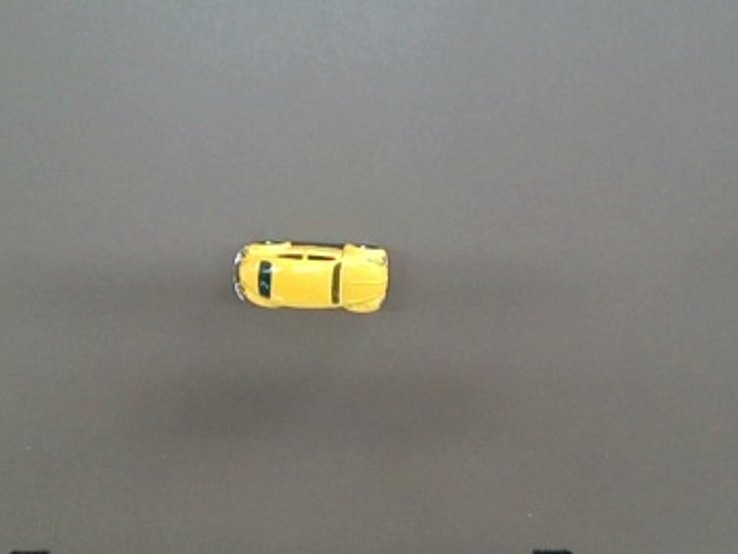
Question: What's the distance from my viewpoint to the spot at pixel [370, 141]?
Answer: 22.7 inches

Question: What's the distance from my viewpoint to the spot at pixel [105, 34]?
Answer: 21.7 inches

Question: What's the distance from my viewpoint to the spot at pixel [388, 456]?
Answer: 24.8 inches

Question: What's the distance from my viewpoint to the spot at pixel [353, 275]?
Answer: 22.4 inches

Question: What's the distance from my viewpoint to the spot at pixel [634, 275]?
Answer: 24.0 inches

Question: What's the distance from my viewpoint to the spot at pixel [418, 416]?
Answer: 24.6 inches

